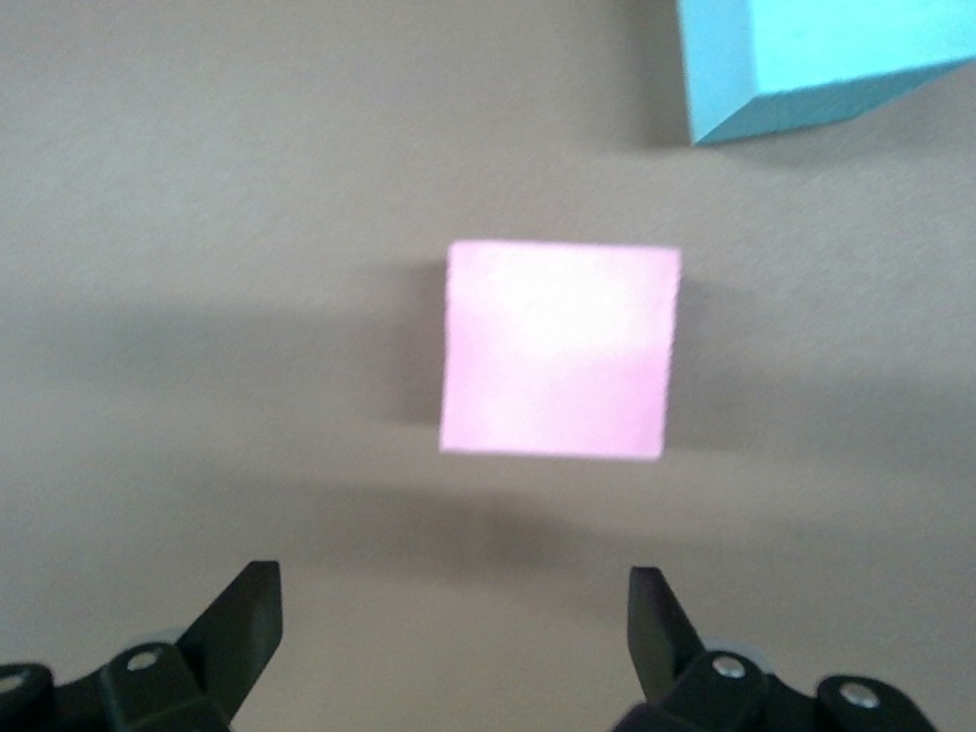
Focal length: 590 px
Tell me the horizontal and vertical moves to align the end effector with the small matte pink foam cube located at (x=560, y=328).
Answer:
right: 0.029 m, then up: 0.074 m
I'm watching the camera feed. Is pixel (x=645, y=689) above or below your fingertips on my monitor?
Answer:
below
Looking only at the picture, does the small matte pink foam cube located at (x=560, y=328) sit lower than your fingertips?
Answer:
no
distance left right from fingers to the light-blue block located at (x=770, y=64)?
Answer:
right: 0.083 m
